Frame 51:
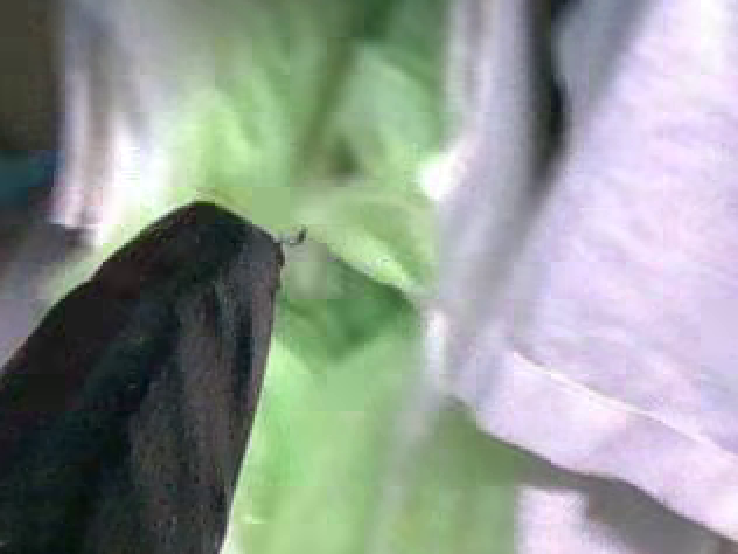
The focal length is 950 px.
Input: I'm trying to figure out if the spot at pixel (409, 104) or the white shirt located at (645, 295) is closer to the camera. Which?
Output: the white shirt located at (645, 295)
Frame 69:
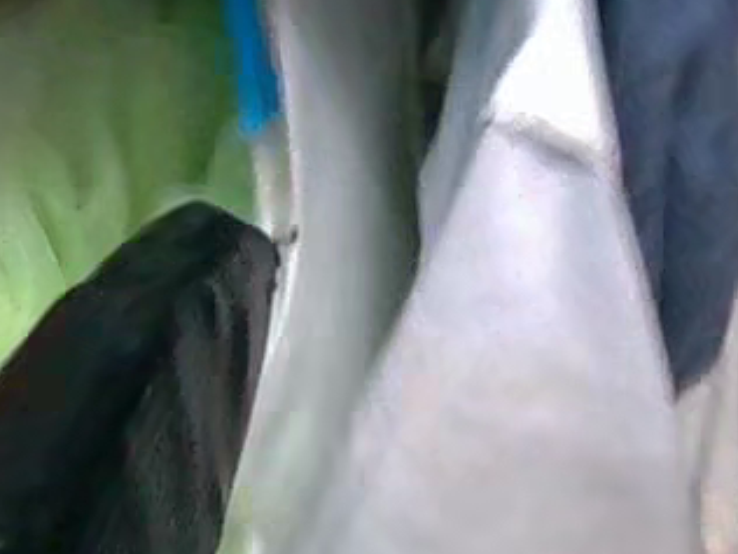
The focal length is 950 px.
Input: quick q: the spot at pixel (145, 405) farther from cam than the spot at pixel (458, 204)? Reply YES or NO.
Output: NO
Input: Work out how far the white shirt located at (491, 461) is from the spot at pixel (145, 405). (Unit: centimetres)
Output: approx. 12.5 cm
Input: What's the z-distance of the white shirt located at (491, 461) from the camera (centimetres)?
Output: approx. 18.8 cm
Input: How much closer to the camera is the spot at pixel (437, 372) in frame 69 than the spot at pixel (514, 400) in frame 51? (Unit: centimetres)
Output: 10.3 cm
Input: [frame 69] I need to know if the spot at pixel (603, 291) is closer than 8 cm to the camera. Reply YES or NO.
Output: NO
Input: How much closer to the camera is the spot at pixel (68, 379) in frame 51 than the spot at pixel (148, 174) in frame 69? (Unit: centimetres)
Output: 25.8 cm
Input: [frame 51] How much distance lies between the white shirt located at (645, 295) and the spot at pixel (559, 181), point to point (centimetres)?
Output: approx. 4.1 cm
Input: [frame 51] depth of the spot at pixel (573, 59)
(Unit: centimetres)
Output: approx. 31.9 cm
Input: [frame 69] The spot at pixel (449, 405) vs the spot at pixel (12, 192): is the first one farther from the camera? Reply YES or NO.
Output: NO
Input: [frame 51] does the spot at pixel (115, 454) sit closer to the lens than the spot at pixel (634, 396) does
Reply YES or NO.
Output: YES
